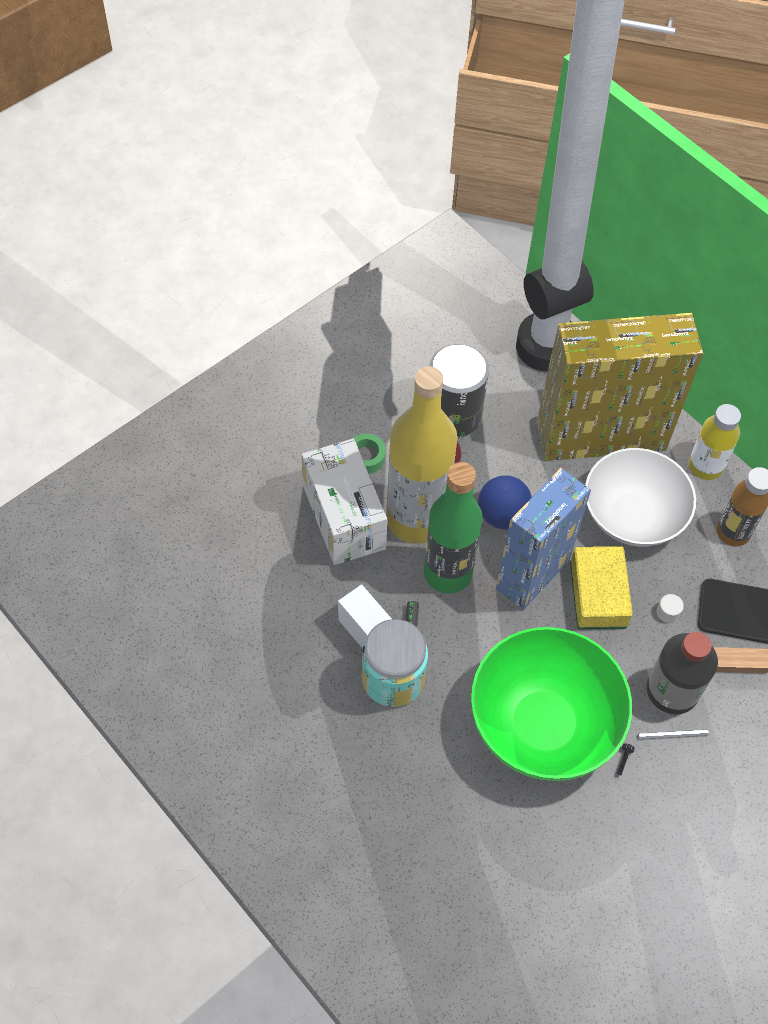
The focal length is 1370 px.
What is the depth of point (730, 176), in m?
1.805
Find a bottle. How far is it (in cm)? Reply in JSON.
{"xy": [682, 672], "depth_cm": 150.5}
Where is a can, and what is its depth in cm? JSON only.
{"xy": [462, 385], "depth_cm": 167.4}
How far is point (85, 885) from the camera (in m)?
2.279
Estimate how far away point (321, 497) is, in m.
1.628
